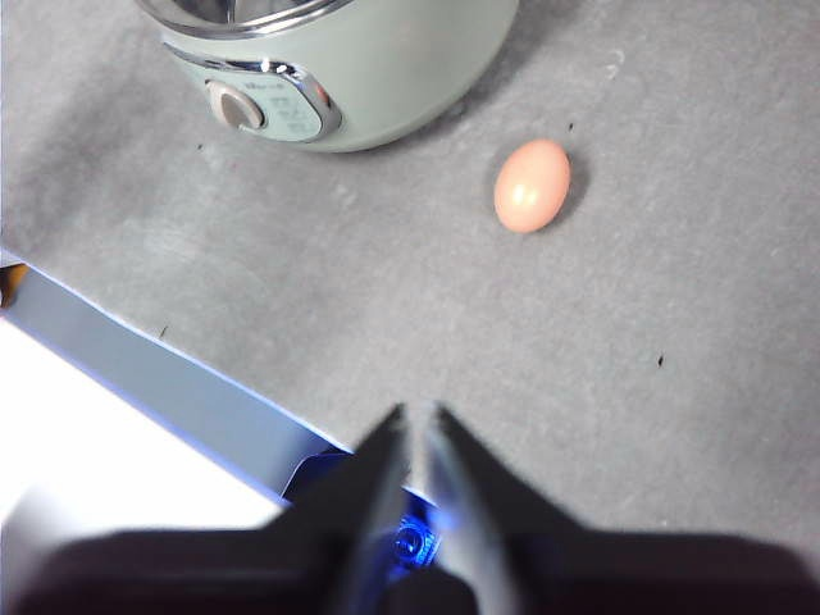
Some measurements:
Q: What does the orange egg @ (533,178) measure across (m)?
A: Around 0.042 meters across.
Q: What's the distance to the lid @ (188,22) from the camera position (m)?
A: About 0.332 meters.
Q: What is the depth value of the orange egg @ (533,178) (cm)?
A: The depth is 34.4 centimeters.
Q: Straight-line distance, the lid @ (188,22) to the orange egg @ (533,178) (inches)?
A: 8.6 inches
